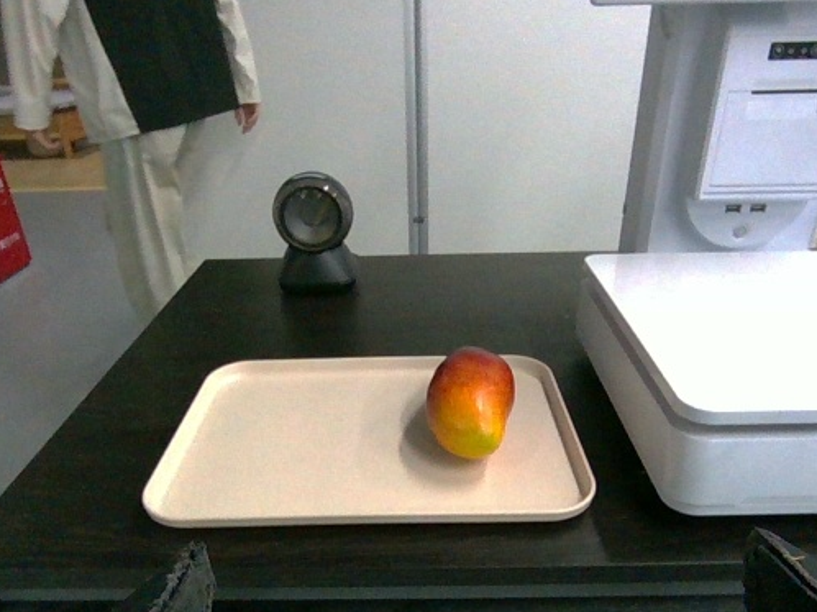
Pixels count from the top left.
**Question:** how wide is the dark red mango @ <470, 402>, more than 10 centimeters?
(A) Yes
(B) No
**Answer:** B

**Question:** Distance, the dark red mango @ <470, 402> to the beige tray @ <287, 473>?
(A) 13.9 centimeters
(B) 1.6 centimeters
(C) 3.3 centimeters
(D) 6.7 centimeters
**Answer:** A

